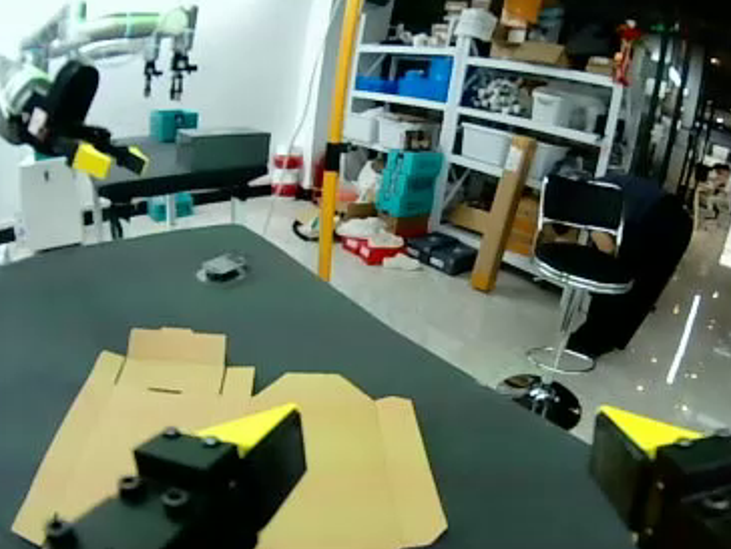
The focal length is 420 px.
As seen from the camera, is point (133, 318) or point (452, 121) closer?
point (133, 318)

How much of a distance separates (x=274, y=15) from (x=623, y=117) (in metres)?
2.83

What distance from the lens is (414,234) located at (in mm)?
3067

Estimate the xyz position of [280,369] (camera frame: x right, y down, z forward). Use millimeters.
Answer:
(-110, 118, 514)

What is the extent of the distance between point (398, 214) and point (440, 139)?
25.04 inches

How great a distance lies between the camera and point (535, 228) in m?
2.54

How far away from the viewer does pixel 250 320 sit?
0.60m

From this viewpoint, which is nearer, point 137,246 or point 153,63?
point 137,246

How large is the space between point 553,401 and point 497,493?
4.512ft

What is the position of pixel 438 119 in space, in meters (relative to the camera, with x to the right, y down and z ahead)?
(0.548, -1.210, 3.100)

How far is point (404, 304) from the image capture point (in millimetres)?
2322

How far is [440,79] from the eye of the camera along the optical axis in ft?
9.20

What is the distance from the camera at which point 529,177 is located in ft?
8.04

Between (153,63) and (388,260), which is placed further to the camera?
(388,260)

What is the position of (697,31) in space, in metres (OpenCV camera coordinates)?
(2.441, -1.873, 2.044)

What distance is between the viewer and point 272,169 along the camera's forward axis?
372.5cm

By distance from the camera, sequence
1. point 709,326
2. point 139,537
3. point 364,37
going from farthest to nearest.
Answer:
point 364,37 > point 709,326 > point 139,537

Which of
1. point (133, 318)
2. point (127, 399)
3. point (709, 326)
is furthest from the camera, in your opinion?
point (709, 326)

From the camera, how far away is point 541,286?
8.808ft

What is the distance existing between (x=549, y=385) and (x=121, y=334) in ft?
5.05

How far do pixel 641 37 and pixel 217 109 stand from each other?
3.07m

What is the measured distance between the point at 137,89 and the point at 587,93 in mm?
3173

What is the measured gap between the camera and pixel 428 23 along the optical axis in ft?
10.93
